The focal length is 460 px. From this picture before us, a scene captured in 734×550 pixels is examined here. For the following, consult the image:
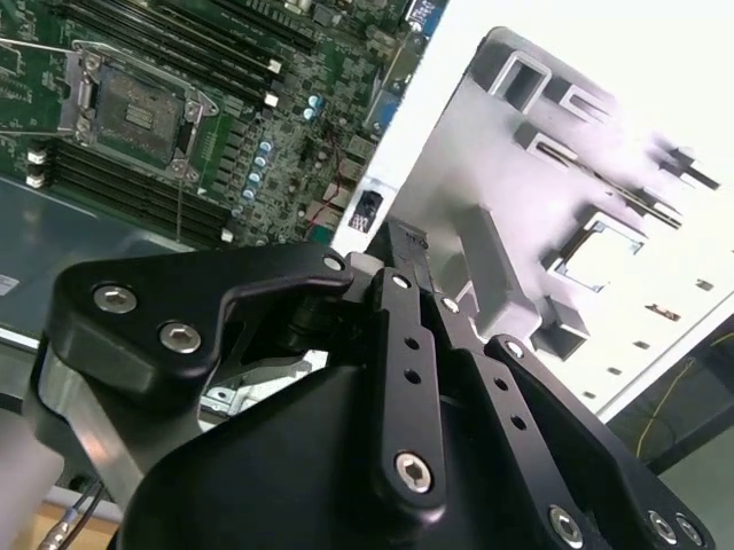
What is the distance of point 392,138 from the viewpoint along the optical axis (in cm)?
18.1

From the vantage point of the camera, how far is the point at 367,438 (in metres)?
0.070

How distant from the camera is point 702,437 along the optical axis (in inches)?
65.75

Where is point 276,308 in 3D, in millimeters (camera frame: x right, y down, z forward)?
(-21, 9, 107)

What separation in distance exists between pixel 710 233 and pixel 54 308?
465 millimetres

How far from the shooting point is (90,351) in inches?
2.69

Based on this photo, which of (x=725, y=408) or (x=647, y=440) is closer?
(x=725, y=408)

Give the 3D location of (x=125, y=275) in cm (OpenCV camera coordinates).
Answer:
(-4.2, 0.1, 8.0)

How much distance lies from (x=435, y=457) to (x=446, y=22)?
148mm

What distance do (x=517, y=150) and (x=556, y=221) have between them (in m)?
0.073

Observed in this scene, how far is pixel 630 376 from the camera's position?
18.55 inches

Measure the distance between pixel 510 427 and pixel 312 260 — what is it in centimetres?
5.9

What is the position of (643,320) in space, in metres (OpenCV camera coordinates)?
(0.268, 0.047, 0.433)

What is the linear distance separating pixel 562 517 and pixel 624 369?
470 millimetres

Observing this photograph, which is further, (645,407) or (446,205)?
(645,407)

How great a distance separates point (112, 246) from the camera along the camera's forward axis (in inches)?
13.67

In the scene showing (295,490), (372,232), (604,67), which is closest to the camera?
(295,490)

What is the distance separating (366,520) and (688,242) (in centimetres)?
43.3

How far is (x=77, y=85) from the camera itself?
310 mm

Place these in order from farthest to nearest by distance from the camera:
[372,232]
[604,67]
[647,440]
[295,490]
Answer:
[647,440], [604,67], [372,232], [295,490]

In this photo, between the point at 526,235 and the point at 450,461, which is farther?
the point at 526,235

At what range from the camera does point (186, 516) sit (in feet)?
0.173

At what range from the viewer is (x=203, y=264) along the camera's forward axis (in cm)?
9.2
